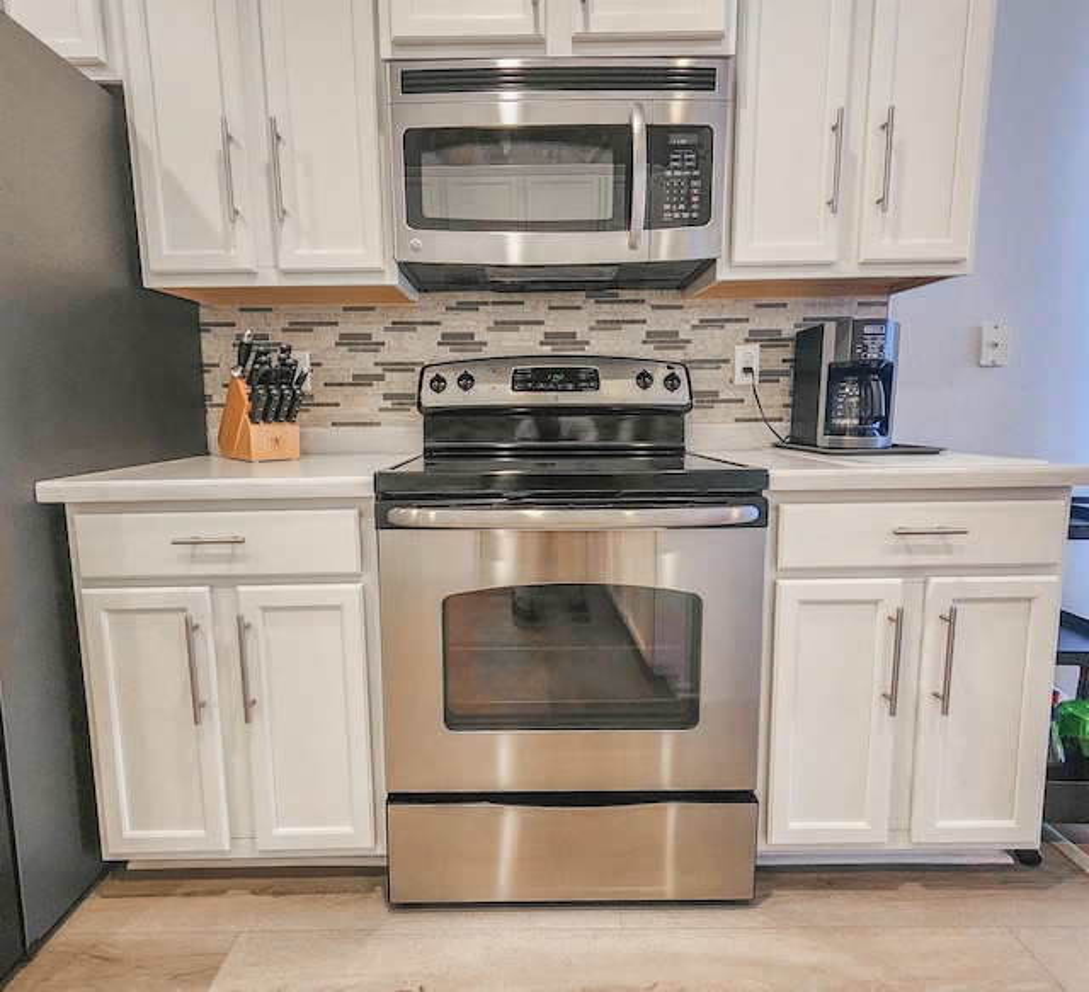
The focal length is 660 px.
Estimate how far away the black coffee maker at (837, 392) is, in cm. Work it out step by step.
Edges: (843, 318), (843, 450)
Physical span ~ 32.9 cm
Span in pixels = 450 - 318 = 132 px
Depth = focal length * physical span / span in pixels = 660 * 32.9 / 132 = 164.5 cm
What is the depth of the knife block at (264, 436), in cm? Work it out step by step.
Edges: (240, 377), (240, 461)
Physical span ~ 20.4 cm
Span in pixels = 461 - 377 = 84 px
Depth = focal length * physical span / span in pixels = 660 * 20.4 / 84 = 160.3 cm
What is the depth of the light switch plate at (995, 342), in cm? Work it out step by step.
Edges: (995, 322), (992, 367)
Physical span ~ 12.7 cm
Span in pixels = sqrt((995 - 992)**2 + (367 - 322)**2) = 45 px
Depth = focal length * physical span / span in pixels = 660 * 12.7 / 45 = 186.3 cm
